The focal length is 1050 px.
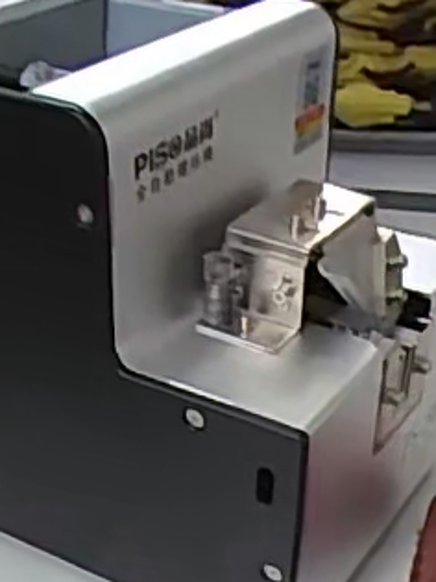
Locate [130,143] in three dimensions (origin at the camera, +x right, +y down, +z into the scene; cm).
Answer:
(-2.1, -3.4, 25.1)

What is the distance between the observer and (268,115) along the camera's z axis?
314 millimetres

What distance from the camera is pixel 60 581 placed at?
0.31m

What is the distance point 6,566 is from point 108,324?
0.313 feet

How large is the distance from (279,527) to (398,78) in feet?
1.46

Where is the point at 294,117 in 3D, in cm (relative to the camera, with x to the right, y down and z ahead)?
(2.3, -5.1, 32.2)

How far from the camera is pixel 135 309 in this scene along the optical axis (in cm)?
27.8

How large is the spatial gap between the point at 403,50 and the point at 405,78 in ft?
0.06

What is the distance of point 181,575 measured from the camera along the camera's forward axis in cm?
28.2

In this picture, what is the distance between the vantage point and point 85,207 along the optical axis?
250 mm

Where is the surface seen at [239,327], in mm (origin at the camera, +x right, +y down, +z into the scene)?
(6, 10, 284)

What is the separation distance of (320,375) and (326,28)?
12.0cm

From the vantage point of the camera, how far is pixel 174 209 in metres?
0.30

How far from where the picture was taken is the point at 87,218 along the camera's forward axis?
251 mm

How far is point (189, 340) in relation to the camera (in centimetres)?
28.2

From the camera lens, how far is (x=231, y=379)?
0.866 feet
